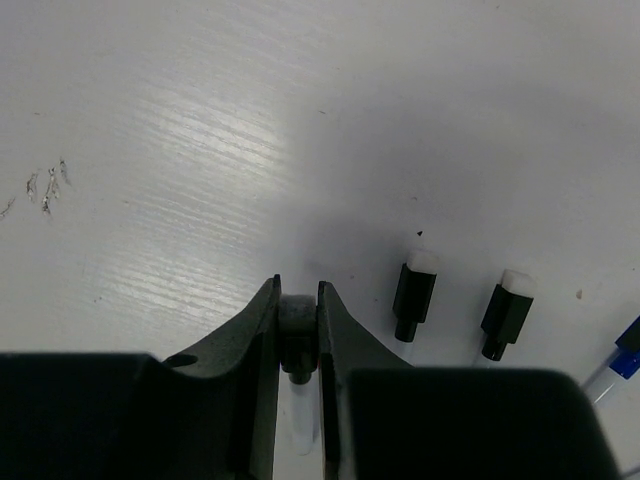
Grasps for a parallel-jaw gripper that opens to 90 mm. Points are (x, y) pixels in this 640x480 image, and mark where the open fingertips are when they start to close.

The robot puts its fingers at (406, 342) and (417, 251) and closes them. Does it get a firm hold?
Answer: No

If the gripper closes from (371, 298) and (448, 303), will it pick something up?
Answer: Yes

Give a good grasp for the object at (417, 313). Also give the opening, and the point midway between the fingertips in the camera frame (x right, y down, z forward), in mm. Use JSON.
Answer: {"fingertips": [[370, 290], [449, 306]], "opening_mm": 38, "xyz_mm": [42, 26, 180]}

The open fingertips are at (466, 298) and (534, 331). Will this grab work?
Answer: Yes

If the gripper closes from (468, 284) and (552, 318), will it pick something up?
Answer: Yes

